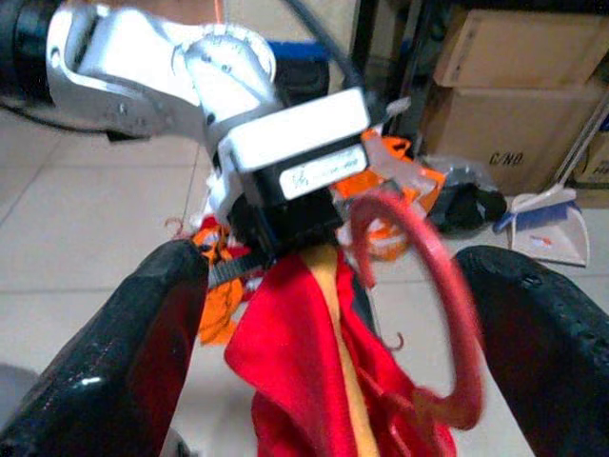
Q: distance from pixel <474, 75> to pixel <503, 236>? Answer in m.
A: roughly 0.477 m
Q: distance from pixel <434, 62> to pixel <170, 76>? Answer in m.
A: roughly 1.021 m
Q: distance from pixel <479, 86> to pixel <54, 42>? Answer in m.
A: roughly 1.071 m
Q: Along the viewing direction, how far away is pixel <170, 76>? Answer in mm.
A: roughly 223 mm
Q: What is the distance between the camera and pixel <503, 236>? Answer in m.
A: roughly 1.156 m
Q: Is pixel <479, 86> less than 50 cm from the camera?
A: no
